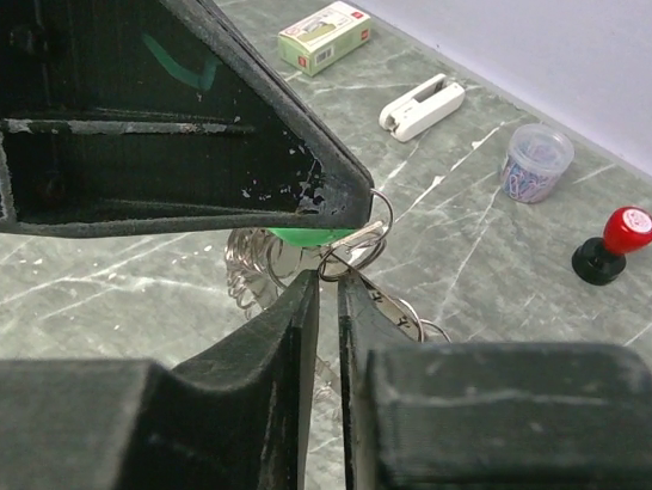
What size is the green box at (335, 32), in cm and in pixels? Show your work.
Physical span: about 11.8 cm
Opposite edges: (285, 60), (367, 15)
Span in the image = sqrt((367 - 285)^2 + (60 - 15)^2) = 94 px
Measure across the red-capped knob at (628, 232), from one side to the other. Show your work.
Physical span: about 3.5 cm
Opposite edges: (617, 209), (637, 249)
Span in the image = sqrt((637 - 617)^2 + (249 - 209)^2) = 45 px
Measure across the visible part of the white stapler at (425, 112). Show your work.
Physical span: about 4.3 cm
Opposite edges: (412, 91), (433, 124)
Span in the image = sqrt((433 - 412)^2 + (124 - 91)^2) = 39 px
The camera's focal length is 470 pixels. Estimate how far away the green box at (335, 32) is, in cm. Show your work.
Depth = focal length * physical span / span in the image = 470 * 11.8 / 94 = 59.0 cm
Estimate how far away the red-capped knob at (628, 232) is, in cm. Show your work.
Depth = focal length * physical span / span in the image = 470 * 3.5 / 45 = 36.6 cm
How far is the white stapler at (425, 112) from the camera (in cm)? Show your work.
Depth = focal length * physical span / span in the image = 470 * 4.3 / 39 = 51.8 cm
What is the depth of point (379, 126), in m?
0.525
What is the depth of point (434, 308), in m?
0.402
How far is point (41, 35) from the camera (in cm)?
9.6
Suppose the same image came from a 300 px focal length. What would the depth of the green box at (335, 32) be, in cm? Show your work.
Depth = focal length * physical span / span in the image = 300 * 11.8 / 94 = 37.7 cm
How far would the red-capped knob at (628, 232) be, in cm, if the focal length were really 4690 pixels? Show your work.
Depth = focal length * physical span / span in the image = 4690 * 3.5 / 45 = 364.8 cm
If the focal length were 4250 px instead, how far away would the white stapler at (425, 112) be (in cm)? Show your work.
Depth = focal length * physical span / span in the image = 4250 * 4.3 / 39 = 468.6 cm
